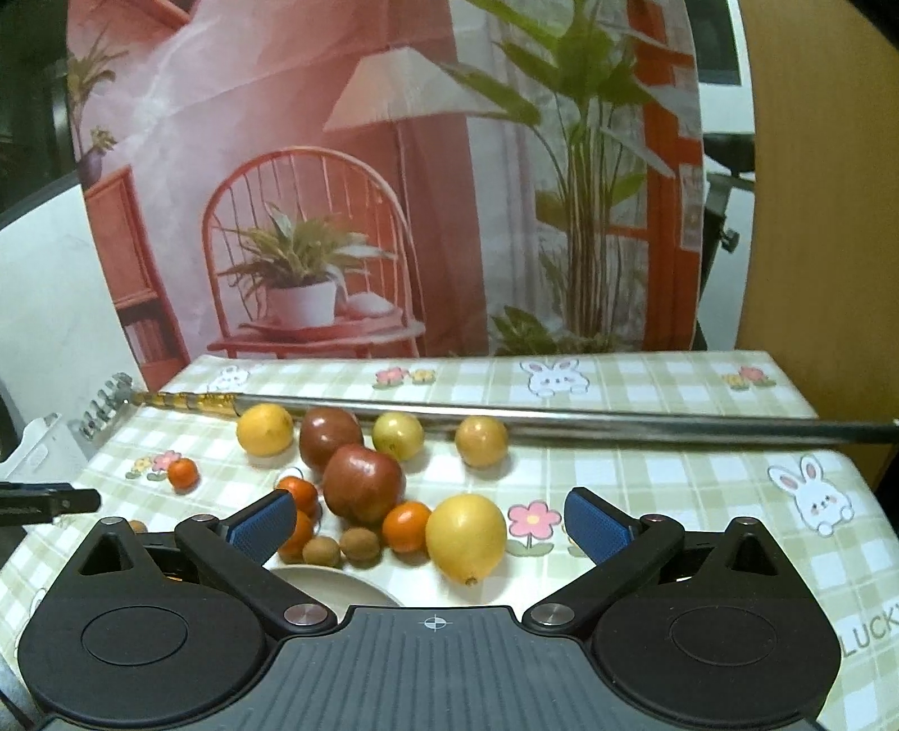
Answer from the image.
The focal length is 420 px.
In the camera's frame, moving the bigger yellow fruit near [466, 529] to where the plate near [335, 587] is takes 8.6 centimetres left, 4.5 centimetres down and 0.2 centimetres forward.
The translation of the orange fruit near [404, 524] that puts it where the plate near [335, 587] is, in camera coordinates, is 4.5 centimetres left, 3.7 centimetres down and 3.3 centimetres back.
